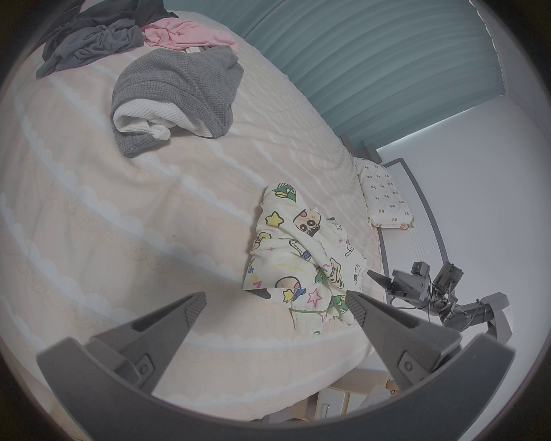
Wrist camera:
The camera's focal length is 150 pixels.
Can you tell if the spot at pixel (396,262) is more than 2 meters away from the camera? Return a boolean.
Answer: false
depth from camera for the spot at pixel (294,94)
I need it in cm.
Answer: approximately 66.8 centimeters
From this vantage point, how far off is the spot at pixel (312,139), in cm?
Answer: approximately 54.9 centimeters
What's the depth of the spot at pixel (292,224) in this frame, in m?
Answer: approximately 0.173 meters
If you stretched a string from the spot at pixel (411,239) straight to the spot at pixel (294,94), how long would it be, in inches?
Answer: approximately 48.4 inches
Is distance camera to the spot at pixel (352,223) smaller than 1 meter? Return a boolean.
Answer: true
